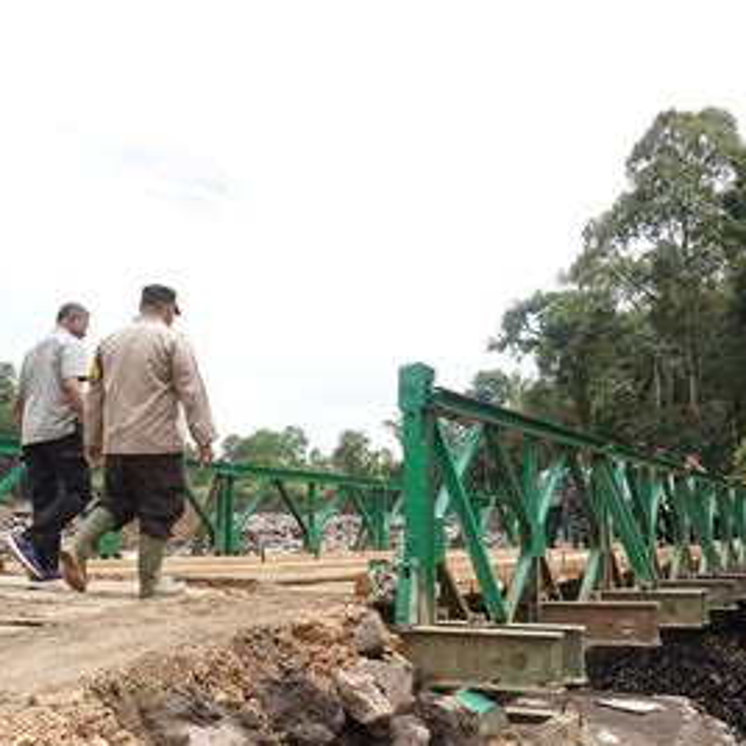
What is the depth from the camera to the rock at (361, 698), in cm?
368.6
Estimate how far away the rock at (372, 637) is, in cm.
425.6
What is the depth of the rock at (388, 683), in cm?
401.6
